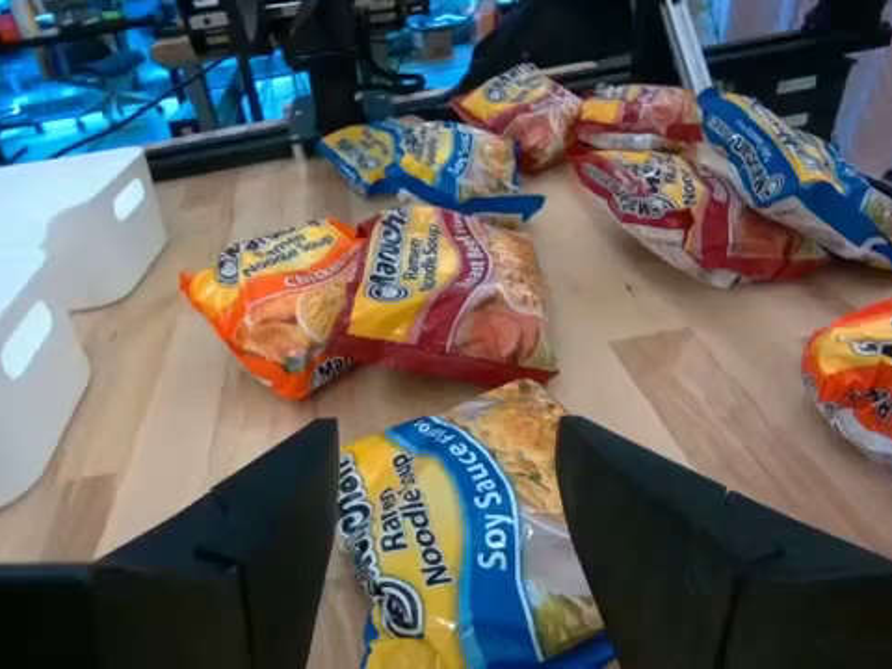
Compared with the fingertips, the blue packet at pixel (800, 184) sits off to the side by 0.203 meters right.
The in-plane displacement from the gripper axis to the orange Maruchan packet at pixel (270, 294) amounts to 0.082 meters left and 0.041 meters down.
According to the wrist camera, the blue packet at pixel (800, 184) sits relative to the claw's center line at 0.025 meters up.
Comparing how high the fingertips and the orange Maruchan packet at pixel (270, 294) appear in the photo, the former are lower.
